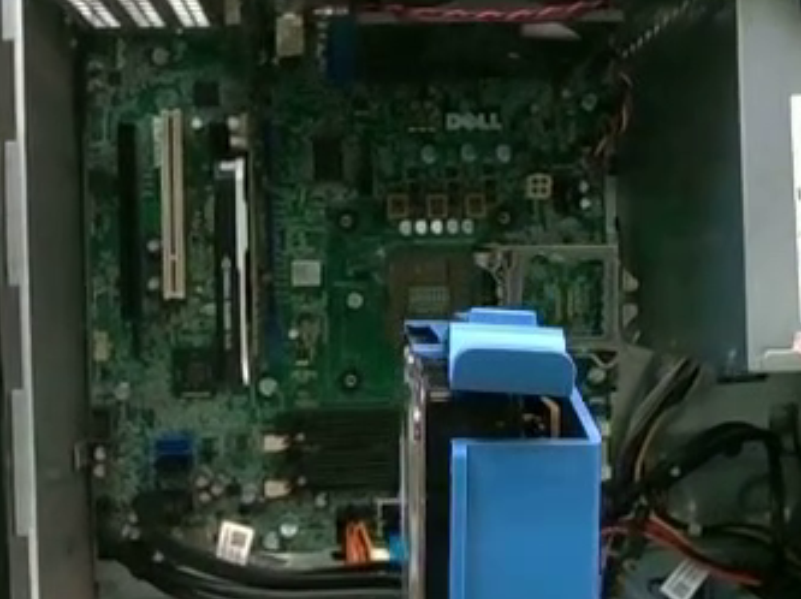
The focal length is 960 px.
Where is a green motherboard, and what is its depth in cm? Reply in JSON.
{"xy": [345, 188], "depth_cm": 44.7}
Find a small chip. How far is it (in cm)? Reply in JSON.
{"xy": [309, 268], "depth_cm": 44.5}
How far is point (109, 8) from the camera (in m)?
0.396
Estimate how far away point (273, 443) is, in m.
0.424
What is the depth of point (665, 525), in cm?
42.5
